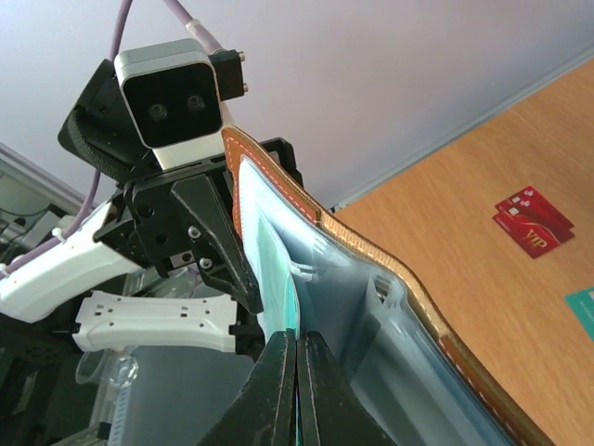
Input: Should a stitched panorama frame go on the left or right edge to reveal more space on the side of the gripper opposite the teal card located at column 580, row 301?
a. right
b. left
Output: b
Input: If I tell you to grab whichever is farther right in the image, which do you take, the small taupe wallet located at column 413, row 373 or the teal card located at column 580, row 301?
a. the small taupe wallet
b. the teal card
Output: b
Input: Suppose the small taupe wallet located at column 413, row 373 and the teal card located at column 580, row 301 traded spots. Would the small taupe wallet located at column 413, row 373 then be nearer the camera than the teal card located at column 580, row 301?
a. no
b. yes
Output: a
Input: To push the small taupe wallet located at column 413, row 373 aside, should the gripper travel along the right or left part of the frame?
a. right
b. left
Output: a
